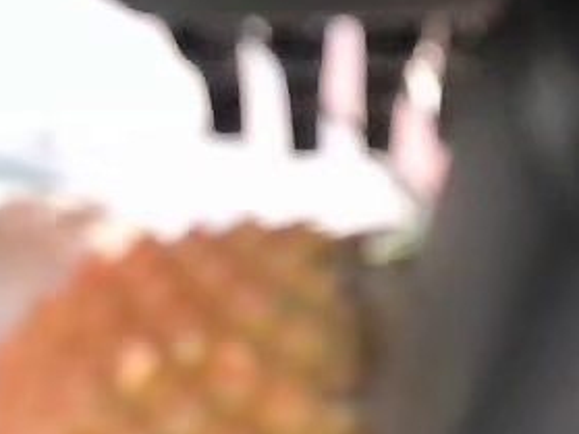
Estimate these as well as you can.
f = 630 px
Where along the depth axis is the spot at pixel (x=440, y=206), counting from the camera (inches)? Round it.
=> The camera is 3 inches from the spot at pixel (x=440, y=206).
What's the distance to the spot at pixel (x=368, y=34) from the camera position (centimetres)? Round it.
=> The depth is 12 centimetres.
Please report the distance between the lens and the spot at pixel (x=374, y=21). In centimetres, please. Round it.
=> Roughly 7 centimetres.
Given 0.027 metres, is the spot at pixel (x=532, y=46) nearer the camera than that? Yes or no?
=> No
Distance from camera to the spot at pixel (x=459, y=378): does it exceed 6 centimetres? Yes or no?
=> Yes
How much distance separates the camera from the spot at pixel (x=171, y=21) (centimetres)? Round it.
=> 8 centimetres.
